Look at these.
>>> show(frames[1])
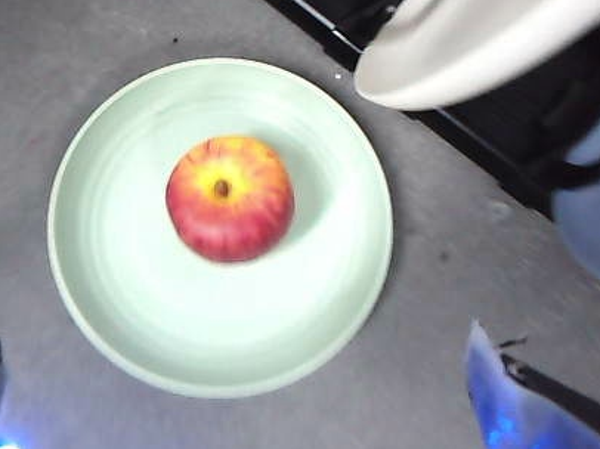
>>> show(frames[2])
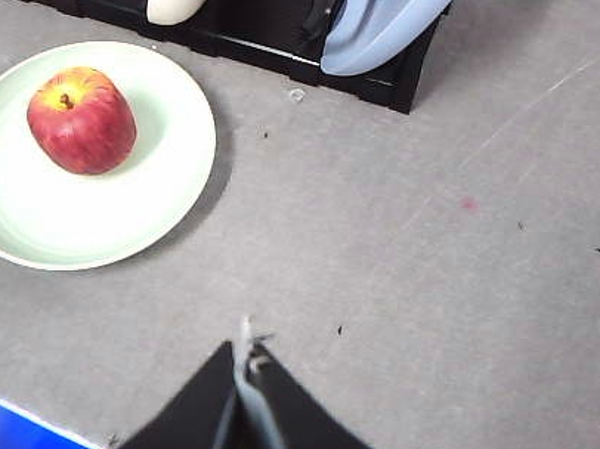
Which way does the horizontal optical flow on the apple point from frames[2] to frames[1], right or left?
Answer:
right
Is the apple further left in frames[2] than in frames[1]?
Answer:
yes
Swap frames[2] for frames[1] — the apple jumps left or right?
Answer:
right
